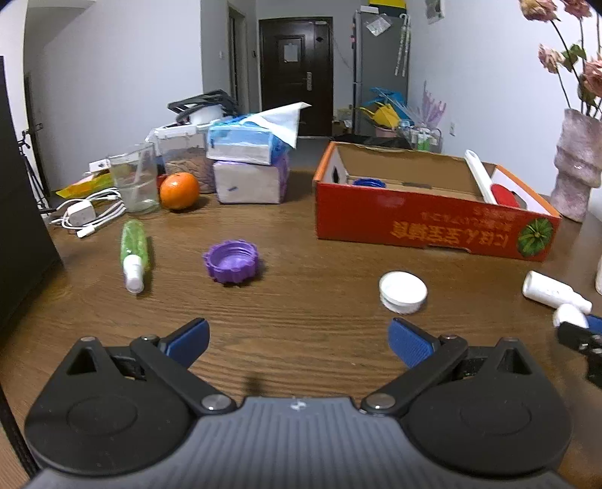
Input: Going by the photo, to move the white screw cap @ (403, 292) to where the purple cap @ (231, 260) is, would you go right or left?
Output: Left
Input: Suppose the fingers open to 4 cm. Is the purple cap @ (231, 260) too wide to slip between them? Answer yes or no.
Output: Yes
